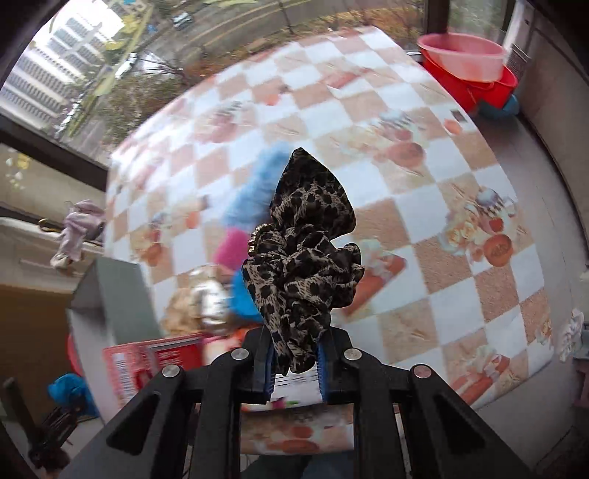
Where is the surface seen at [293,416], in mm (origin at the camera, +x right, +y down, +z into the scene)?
(-5, 213, 238)

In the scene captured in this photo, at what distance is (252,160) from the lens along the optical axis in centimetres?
32.5

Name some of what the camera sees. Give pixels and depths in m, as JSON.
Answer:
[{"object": "checked table", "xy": [441, 287], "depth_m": 0.227}, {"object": "leopard scrunchie", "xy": [304, 250], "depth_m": 0.098}]

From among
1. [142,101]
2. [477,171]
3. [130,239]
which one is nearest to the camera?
[477,171]

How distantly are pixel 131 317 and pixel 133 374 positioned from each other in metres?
0.170

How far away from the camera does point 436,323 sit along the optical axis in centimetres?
22.1

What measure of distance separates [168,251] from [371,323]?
0.327 metres

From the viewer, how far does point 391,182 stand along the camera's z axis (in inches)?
10.44

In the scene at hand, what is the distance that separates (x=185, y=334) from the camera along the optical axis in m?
0.238

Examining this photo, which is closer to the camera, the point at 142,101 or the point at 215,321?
the point at 215,321

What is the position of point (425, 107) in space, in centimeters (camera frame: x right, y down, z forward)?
(20.5, -23.1, 26.6)

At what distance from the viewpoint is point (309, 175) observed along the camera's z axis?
0.329 feet

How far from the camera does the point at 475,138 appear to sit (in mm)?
236

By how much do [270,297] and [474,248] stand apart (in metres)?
0.269

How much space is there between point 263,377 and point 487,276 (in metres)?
0.288

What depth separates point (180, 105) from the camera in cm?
40.3

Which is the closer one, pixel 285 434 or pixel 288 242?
pixel 288 242

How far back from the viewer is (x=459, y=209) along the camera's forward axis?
0.234m
